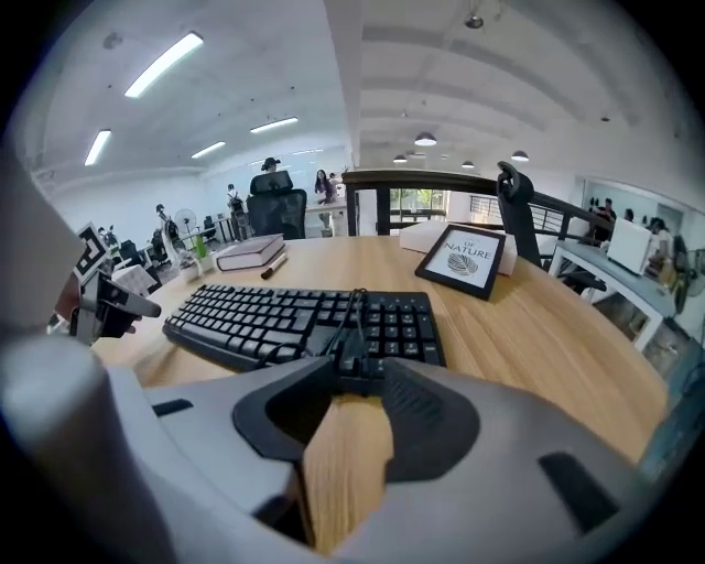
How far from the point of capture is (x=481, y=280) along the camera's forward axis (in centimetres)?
26.5

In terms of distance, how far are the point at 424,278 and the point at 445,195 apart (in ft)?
25.486

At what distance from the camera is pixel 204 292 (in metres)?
0.247

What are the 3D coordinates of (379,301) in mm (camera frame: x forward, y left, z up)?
(214, -30, -31)

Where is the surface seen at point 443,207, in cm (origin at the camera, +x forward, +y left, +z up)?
(640.5, -376.7, 303.5)

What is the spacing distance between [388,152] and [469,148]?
313.6 centimetres

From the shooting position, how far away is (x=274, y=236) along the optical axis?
56.9 centimetres

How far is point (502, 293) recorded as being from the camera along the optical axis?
0.855 feet

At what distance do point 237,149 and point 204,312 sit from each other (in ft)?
20.376

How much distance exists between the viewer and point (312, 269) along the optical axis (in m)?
0.396

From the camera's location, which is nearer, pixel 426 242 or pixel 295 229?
pixel 426 242

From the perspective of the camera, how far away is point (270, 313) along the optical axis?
20.1 cm

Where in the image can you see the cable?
(345, 315)

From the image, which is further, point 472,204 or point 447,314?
point 472,204

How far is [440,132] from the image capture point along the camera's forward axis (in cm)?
411.6

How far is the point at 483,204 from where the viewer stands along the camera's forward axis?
18.770 feet

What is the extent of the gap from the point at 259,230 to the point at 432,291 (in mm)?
1396

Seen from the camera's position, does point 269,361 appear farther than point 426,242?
No
